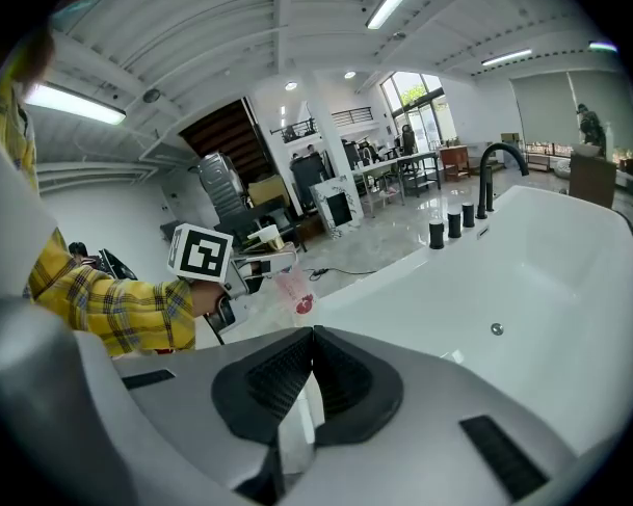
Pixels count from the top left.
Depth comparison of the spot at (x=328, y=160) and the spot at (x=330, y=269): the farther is the spot at (x=328, y=160).
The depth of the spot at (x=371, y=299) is 0.39 m.
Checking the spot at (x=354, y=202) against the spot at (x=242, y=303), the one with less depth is the spot at (x=242, y=303).
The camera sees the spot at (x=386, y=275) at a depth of 0.42 m.
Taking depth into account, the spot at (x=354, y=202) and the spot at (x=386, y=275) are 2.05 m apart.
